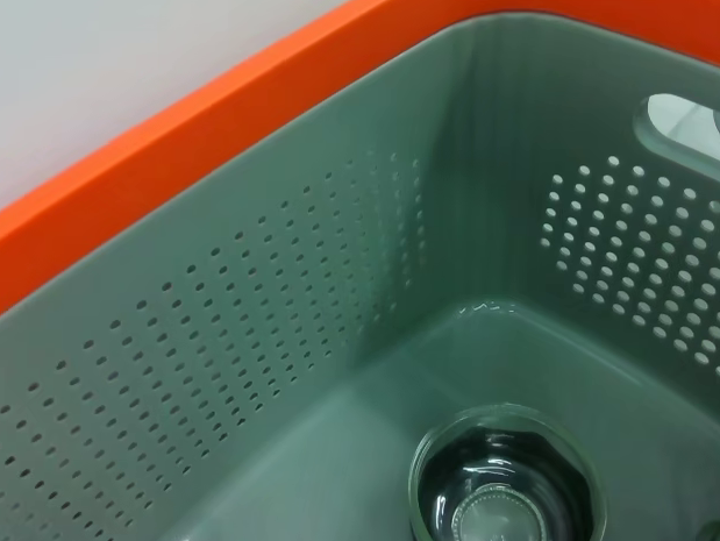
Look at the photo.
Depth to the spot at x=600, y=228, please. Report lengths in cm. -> 29.8 cm.
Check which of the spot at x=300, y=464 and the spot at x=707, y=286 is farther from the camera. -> The spot at x=300, y=464.
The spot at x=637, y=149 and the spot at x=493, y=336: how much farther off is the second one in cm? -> 11.1 cm.
